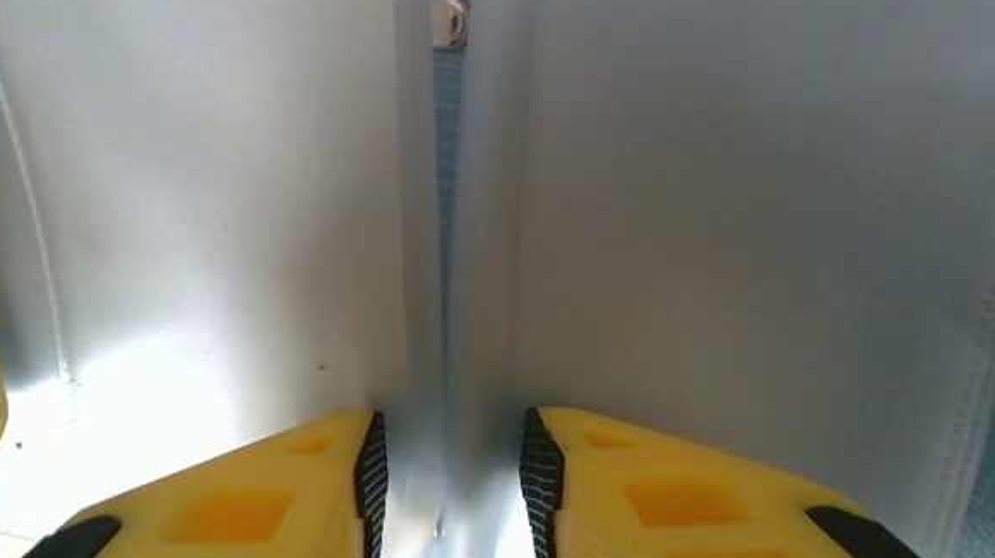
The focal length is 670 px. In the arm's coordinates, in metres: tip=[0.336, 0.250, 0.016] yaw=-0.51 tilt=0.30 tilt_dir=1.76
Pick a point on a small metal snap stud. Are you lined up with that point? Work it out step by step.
Small metal snap stud: pixel (447, 21)
Where the gripper would land: (460, 437)
Error right in the image ~ 0.000 m
Error up in the image ~ 0.056 m
Image right, in the arm's axes = (cos(yaw), sin(yaw)) = (cos(-0.51), sin(-0.51)) = (0.873, -0.488)
Image up, in the arm's axes = (-sin(yaw), cos(yaw)) = (0.488, 0.873)
Move = error right * image right + error up * image up = 0.000 * (0.873, -0.488) + 0.056 * (0.488, 0.873) = (0.027, 0.049) m
New position = tip + move = (0.336, 0.250) + (0.027, 0.049) = (0.363, 0.299) m
Length of the move = sqrt(0.027**2 + 0.049**2) = 0.056 m
Lined up (within 0.02 m)? 0.056 >= 0.02, so no
